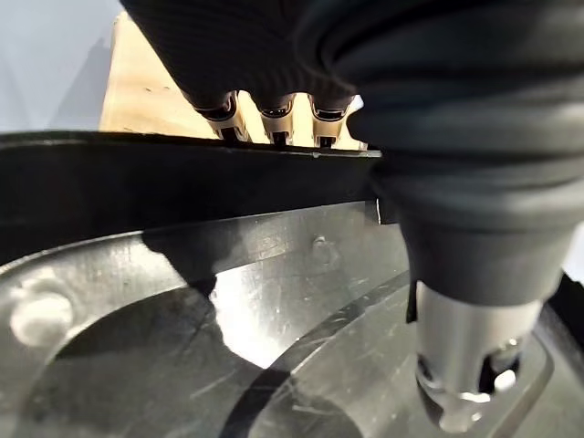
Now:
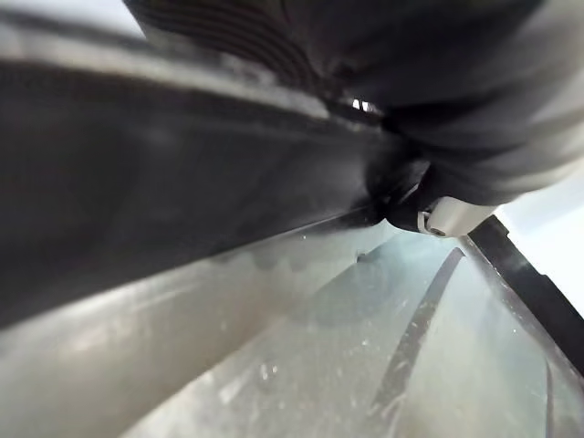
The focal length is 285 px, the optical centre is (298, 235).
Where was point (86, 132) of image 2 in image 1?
on the gripper
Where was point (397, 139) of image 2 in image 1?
on the gripper
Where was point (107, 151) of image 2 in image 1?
on the gripper
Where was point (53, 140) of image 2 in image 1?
on the gripper
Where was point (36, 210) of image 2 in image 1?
on the gripper
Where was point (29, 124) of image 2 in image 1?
on the gripper
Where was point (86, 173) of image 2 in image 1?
on the gripper
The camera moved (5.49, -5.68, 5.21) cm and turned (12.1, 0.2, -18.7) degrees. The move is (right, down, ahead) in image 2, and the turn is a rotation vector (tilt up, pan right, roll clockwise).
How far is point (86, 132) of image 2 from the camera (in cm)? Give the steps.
Same point in image 1: it moves with the camera, so can't triangulate
Depth by eye ≈ 3.2 cm
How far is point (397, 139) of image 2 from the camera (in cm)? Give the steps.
Same point in image 1: it moves with the camera, so can't triangulate
Depth by eye ≈ 7.5 cm
